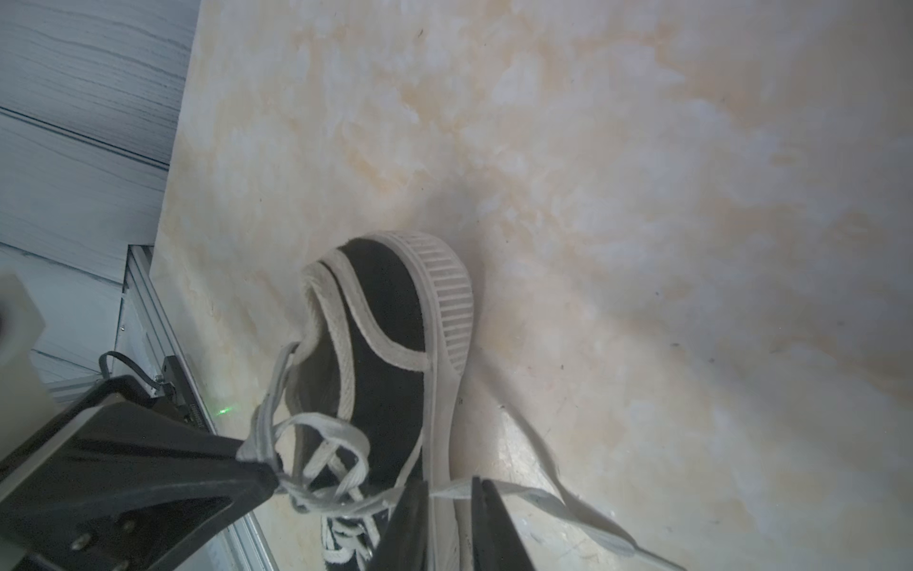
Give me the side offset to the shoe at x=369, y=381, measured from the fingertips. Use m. 0.034 m left
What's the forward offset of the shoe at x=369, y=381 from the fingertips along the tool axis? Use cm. approx. 3.9 cm
